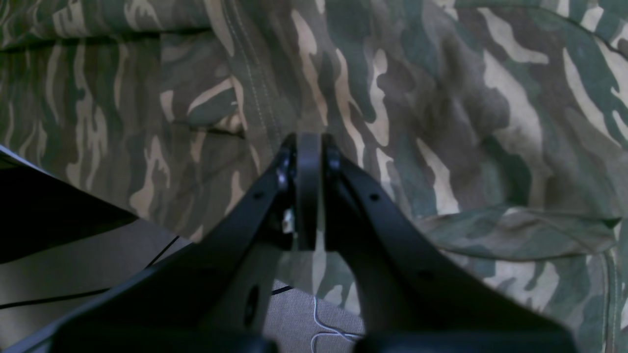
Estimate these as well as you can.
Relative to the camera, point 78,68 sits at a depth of 8.3 inches.
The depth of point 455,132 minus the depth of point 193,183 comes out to -2.0 inches.
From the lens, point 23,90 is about 9.2 inches away.
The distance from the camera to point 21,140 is 9.6 inches.
